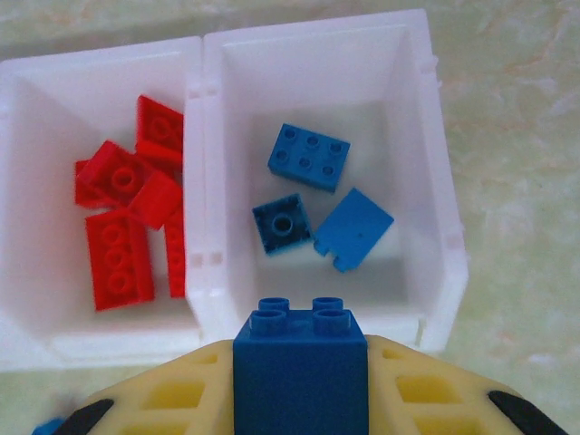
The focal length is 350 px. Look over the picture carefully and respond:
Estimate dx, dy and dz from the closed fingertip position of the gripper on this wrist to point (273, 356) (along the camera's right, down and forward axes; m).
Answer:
(-0.006, -0.006, -0.017)

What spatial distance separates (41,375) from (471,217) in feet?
1.053

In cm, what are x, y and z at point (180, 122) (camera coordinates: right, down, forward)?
(-7.3, -6.2, 23.1)

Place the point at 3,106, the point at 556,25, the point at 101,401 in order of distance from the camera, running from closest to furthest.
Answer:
1. the point at 101,401
2. the point at 3,106
3. the point at 556,25

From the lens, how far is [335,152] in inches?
9.08

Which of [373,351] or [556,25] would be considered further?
[556,25]

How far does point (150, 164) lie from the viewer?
220 mm

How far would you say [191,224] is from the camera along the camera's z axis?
17.4cm

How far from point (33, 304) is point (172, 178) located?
10.8 centimetres

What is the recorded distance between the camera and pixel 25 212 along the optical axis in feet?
0.656

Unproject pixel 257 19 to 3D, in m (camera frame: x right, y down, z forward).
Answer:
(-0.028, -0.161, 0.284)

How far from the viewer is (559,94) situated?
24.9 cm

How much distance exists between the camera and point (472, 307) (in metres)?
0.228

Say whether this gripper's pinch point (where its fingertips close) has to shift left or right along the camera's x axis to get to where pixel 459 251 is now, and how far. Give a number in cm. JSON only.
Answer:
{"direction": "right", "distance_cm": 7.5}

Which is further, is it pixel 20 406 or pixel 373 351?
pixel 20 406

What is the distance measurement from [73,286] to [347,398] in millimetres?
223

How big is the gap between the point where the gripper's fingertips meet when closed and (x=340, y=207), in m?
0.132

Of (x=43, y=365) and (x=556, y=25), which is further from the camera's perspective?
(x=556, y=25)

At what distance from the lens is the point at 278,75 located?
0.216 m

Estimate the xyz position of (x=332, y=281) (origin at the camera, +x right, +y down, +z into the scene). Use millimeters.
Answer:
(27, 43, 238)

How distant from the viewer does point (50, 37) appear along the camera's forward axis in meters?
0.301

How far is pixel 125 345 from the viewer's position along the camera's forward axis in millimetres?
204

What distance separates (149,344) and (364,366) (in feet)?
0.547

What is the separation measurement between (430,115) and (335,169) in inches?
2.79

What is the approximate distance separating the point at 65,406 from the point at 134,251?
12.2 centimetres

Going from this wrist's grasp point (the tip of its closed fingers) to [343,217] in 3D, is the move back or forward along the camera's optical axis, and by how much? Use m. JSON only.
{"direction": "forward", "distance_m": 0.120}

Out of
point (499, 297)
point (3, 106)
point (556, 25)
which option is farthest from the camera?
point (556, 25)
